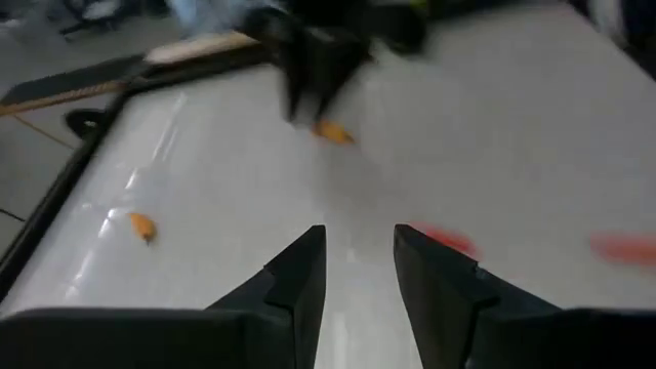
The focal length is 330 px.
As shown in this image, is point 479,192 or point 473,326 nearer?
point 473,326

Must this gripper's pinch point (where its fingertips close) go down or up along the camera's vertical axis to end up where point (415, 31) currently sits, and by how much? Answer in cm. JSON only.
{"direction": "up", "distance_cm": 13.7}

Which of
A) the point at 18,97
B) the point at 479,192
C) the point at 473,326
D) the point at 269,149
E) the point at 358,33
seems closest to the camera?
the point at 473,326

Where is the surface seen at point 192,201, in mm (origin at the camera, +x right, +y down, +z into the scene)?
(-164, 16, 392)

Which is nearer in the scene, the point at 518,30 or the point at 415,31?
the point at 415,31

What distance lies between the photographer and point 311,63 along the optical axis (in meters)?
0.265

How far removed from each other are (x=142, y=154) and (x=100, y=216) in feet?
0.346

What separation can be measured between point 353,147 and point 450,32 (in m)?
0.239

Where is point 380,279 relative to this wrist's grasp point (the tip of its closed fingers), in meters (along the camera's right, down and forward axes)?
(0.032, 0.058, 0.168)

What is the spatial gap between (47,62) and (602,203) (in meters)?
4.464

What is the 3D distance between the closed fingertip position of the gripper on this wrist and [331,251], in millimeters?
200

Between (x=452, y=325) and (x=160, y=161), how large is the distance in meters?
0.470

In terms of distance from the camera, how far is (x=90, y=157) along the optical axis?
50.3cm

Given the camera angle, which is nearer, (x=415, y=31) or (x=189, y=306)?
(x=415, y=31)

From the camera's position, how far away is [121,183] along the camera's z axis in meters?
0.447

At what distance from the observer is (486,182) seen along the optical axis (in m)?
0.306

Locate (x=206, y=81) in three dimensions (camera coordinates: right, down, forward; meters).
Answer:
(-0.208, -0.178, 0.555)

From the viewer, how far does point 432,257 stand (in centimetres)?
8.0

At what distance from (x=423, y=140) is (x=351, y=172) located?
85mm

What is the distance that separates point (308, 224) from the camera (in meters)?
0.330

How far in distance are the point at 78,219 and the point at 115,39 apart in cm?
358.6

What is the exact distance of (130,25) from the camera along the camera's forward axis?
3294 mm

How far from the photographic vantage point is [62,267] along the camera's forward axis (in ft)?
1.252

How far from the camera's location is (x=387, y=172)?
0.343m

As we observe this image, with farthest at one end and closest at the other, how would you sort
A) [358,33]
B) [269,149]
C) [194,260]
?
[269,149], [194,260], [358,33]

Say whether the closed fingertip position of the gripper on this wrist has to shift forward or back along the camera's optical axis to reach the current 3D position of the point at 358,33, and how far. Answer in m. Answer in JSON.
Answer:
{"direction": "forward", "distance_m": 0.125}

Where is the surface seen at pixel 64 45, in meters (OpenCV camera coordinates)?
(-2.794, -1.490, 3.443)
